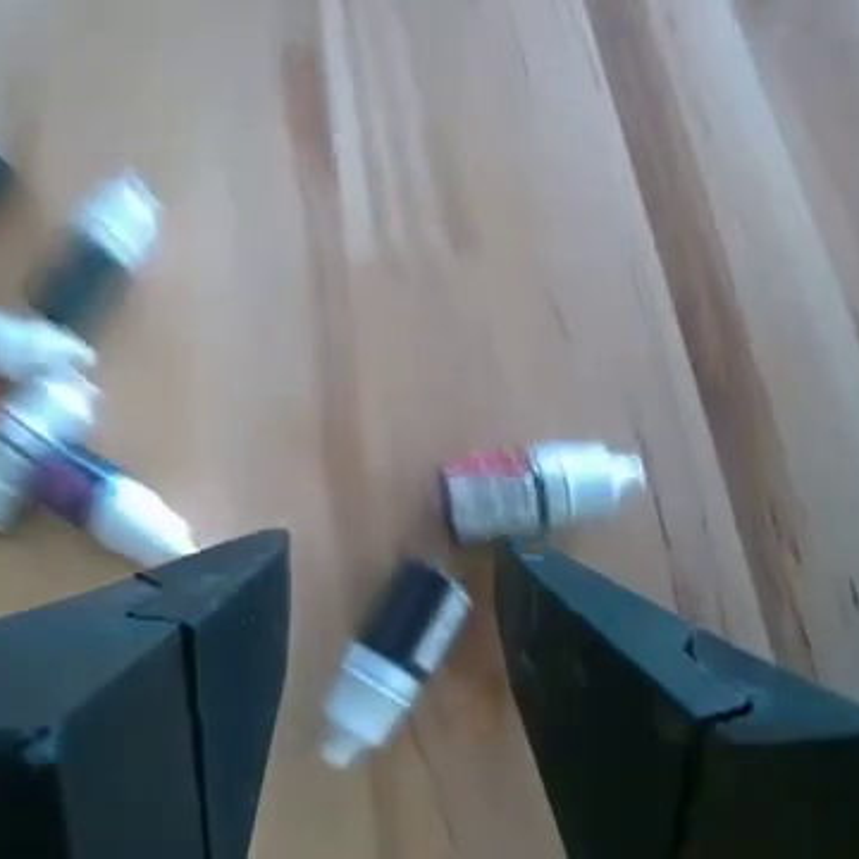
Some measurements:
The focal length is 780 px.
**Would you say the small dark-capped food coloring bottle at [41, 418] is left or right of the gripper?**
left

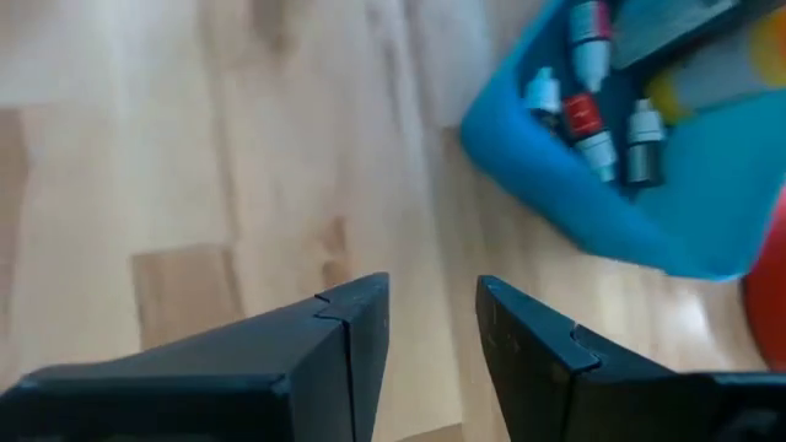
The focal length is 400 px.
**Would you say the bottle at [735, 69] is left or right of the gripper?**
right

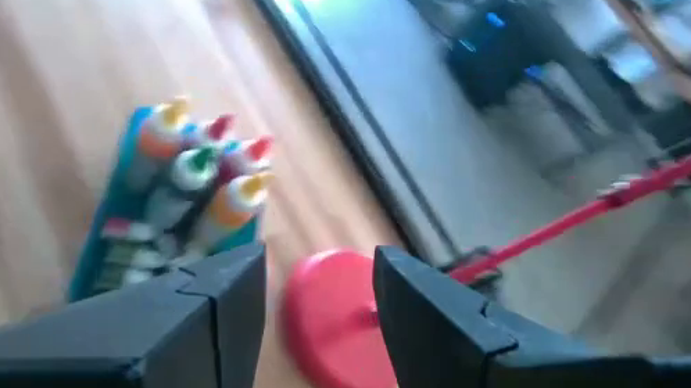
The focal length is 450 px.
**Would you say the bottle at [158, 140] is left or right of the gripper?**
left

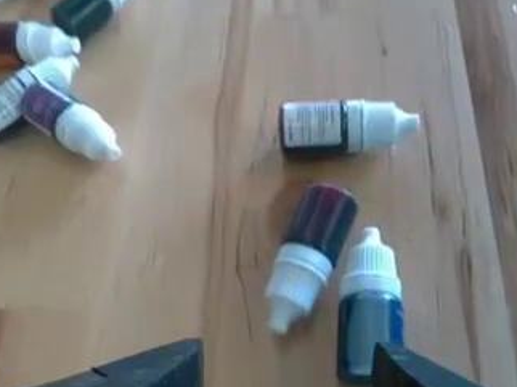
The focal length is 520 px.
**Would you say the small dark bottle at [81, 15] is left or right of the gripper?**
left

